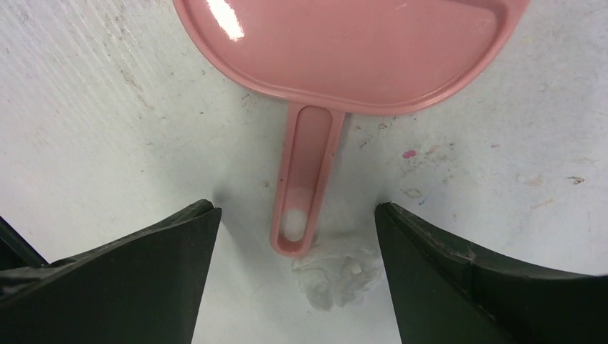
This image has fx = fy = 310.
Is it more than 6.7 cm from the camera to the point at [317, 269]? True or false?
true
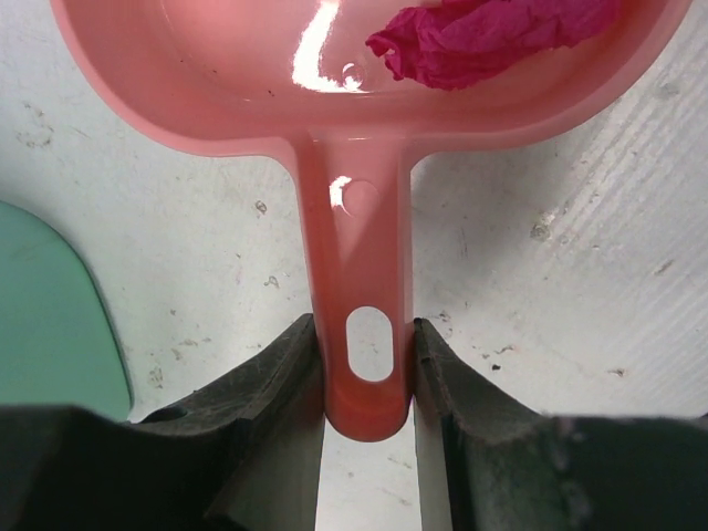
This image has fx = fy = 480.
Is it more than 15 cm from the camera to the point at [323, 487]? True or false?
true
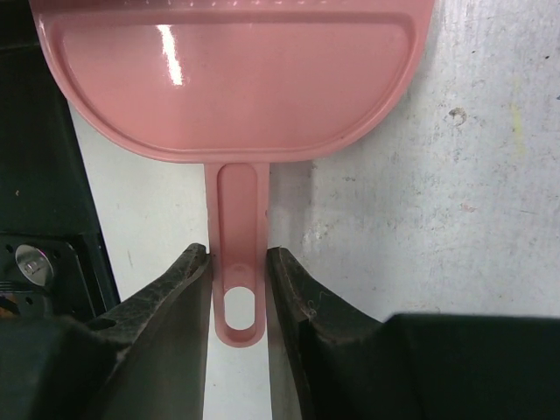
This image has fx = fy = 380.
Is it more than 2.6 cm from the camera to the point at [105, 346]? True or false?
true
